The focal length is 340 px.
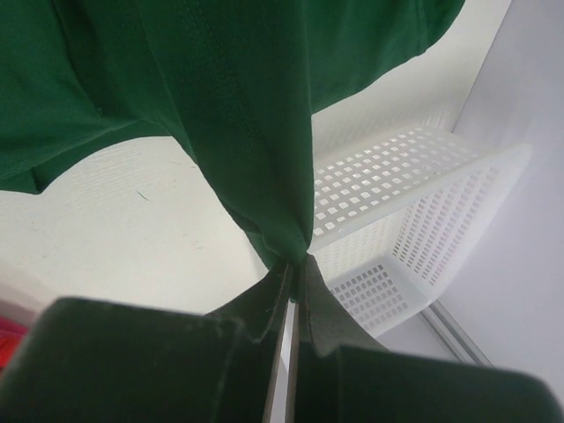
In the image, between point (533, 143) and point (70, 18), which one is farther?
point (533, 143)

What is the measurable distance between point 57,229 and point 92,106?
0.377 feet

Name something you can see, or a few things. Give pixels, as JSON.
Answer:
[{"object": "green t-shirt", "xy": [221, 115]}]

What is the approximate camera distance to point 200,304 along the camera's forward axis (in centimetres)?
42.0

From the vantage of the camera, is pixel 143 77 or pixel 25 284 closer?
pixel 143 77

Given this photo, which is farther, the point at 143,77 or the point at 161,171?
the point at 161,171

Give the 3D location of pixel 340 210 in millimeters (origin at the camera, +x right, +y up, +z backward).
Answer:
(49, 11, -242)

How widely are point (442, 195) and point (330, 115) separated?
0.179 m

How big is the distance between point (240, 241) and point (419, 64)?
0.778 feet

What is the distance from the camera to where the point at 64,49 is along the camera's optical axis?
159 millimetres

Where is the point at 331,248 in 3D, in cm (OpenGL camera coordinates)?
(7.9, -3.1, -45.1)

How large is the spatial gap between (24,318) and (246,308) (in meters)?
0.305

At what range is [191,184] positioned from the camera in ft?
0.892

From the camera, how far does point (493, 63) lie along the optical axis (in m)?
0.288

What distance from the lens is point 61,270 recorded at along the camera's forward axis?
280mm

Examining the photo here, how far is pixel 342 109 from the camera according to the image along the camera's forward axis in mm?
280

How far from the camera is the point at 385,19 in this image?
21.7 cm

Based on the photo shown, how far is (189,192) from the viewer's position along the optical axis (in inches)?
10.92
